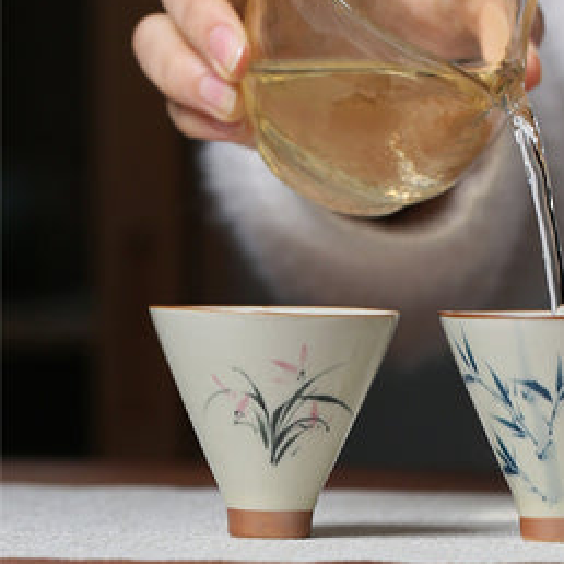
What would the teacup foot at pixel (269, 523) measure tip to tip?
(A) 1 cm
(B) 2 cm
B
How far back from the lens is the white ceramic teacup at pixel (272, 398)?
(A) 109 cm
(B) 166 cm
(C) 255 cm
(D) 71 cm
D
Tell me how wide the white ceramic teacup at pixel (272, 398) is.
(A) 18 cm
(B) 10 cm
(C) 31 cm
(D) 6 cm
D
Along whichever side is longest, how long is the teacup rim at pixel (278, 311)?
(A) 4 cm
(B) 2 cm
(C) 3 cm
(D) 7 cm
D
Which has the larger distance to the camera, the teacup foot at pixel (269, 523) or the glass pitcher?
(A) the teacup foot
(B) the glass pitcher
B
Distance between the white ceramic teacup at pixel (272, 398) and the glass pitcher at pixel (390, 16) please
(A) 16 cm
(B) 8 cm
A
